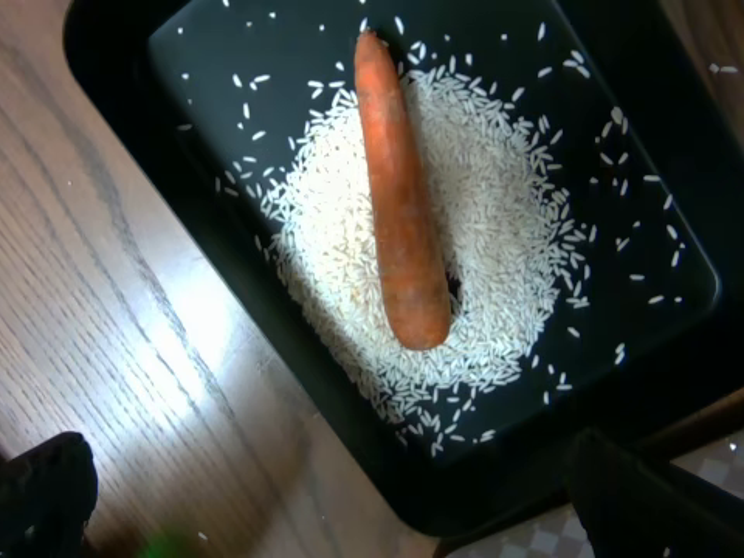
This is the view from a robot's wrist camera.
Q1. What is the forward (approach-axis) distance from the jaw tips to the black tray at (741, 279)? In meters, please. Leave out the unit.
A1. 0.122

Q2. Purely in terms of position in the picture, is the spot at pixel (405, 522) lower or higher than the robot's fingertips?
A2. Lower.

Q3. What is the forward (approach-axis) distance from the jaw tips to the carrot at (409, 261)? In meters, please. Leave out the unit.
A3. 0.121

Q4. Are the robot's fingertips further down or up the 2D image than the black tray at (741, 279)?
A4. Down.

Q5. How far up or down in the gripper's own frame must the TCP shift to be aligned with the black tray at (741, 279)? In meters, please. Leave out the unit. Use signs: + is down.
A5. +0.022

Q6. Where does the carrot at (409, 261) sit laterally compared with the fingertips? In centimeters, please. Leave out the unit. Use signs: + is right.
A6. +3.5

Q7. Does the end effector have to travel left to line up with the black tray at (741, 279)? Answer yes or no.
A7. No.

